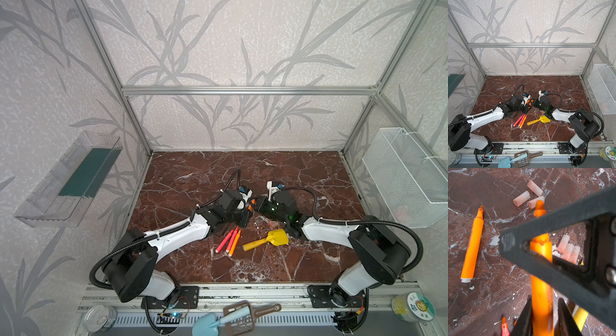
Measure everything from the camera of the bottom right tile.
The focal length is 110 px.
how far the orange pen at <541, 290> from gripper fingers approx. 1.2 in
